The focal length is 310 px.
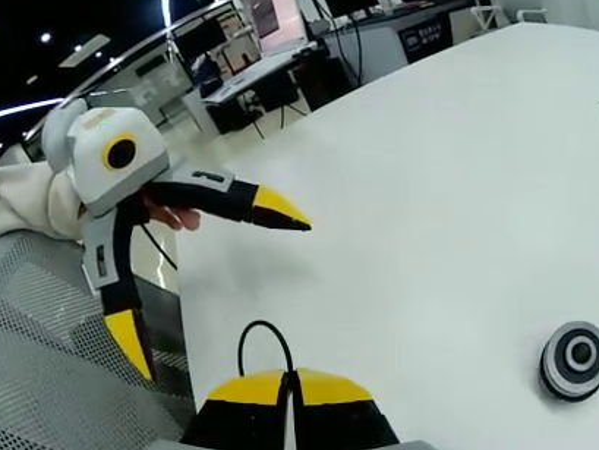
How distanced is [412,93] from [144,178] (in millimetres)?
446

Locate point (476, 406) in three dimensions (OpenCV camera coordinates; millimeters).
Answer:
(94, 94, 123)

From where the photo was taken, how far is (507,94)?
0.347 metres

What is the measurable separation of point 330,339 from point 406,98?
418mm

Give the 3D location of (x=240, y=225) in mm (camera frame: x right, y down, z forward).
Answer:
(-69, 0, 365)

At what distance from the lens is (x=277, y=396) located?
81mm

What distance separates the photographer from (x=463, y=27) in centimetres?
172.7

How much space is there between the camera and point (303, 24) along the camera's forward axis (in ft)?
1.922

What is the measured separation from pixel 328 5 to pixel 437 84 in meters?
2.308

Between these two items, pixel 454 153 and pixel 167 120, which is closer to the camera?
pixel 454 153

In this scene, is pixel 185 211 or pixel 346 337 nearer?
pixel 346 337

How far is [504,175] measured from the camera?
0.240 m

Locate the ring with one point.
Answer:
(262, 339)

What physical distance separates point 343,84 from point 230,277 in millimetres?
2500

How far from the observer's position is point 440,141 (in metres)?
0.327

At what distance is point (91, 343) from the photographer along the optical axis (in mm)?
211

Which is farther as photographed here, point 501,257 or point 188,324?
point 188,324

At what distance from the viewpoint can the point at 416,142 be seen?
1.132 feet
